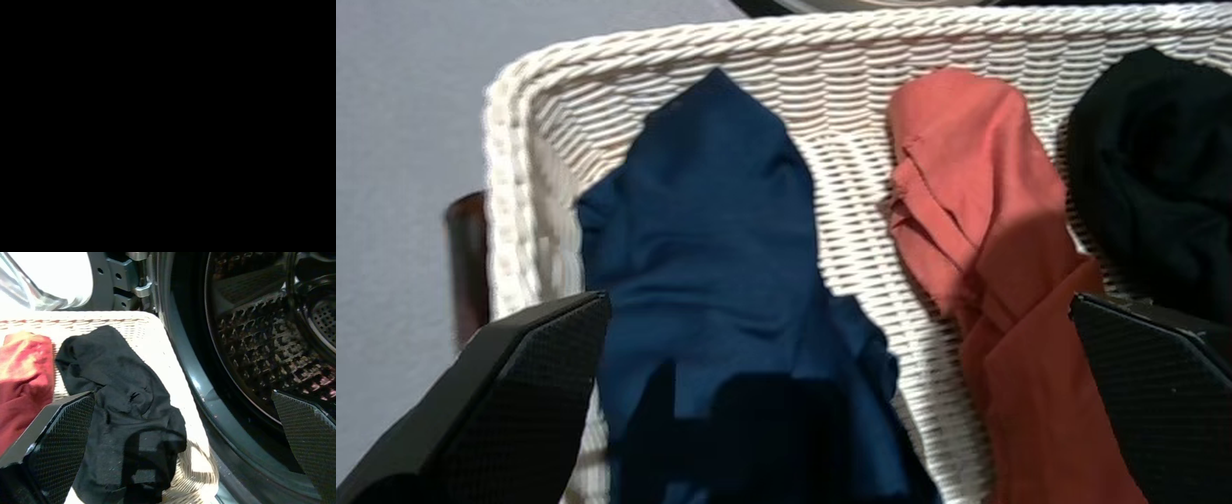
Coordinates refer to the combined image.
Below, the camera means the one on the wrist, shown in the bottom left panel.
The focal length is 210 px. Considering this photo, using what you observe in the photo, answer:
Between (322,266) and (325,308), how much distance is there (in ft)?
0.326

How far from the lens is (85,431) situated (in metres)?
0.093

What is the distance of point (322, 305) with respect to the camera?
51.5 cm

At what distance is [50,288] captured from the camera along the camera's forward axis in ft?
1.089

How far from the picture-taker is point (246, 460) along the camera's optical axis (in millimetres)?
297

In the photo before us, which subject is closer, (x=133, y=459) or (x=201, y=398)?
(x=133, y=459)

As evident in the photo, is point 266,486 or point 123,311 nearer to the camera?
point 266,486

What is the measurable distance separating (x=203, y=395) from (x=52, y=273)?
320mm

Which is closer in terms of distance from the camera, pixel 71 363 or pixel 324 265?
pixel 71 363

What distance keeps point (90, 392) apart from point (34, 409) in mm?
241

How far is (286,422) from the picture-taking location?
0.096 metres

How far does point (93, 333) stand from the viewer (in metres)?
0.355

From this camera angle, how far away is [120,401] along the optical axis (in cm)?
28.5

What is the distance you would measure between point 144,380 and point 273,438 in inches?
8.29

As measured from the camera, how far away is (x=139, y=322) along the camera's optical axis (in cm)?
39.7

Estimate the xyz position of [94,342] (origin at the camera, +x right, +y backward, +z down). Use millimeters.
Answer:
(-109, -311, -53)

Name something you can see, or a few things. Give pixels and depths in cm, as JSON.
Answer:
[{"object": "black garment", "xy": [120, 409], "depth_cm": 28.2}]

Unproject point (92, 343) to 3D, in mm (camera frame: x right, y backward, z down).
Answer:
(-112, -310, -52)
